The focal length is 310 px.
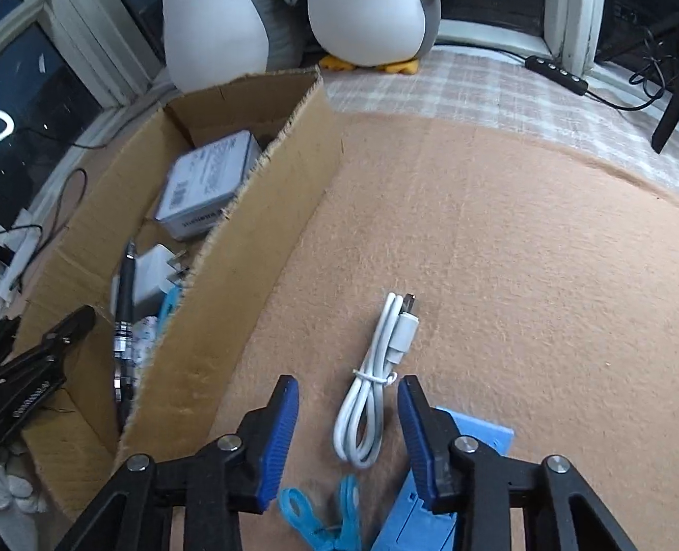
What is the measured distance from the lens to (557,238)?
5.73 inches

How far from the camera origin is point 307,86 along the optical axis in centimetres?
16.4

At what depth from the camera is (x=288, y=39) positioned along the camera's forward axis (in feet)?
0.86

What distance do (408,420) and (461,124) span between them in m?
0.20

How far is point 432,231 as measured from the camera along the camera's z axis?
16.5 cm

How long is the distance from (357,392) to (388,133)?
0.582 ft

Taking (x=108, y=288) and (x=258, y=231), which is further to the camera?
(x=108, y=288)

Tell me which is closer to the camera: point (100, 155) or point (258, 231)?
point (258, 231)

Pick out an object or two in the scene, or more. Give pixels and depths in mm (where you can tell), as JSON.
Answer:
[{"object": "blue clothes peg", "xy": [331, 535], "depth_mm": 100}, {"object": "tan felt floor", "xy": [524, 265], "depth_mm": 144}, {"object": "coiled white USB cable", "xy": [371, 393]}, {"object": "flat blue plastic stand", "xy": [427, 535], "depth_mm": 94}]

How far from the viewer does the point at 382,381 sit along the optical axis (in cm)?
12.3

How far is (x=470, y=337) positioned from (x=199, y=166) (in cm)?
19.7

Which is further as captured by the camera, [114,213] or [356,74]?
[356,74]

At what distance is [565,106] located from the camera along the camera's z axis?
0.652 feet

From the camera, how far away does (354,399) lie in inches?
4.75

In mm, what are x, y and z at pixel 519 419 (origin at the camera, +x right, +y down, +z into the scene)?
(80, 62, 112)

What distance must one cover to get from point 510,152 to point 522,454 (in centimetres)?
18.3

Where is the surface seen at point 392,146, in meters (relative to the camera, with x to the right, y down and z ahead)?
(0.036, -0.089, 0.203)

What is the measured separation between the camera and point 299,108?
133mm
